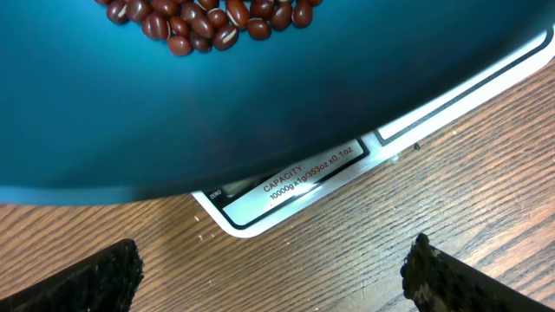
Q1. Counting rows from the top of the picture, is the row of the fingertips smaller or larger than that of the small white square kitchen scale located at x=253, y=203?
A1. larger

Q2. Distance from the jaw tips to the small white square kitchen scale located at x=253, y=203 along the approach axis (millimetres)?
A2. 32 millimetres

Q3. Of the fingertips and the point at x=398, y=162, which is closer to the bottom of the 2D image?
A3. the fingertips

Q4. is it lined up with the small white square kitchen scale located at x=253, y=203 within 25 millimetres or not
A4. yes

